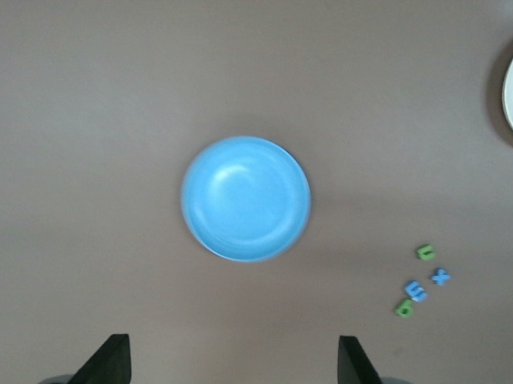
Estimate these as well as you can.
Cam-frame fingertip up/down to face the blue plate @ (246, 190): up
the blue plate @ (246, 190) approach-axis distance ahead of gripper (cm): 42.2
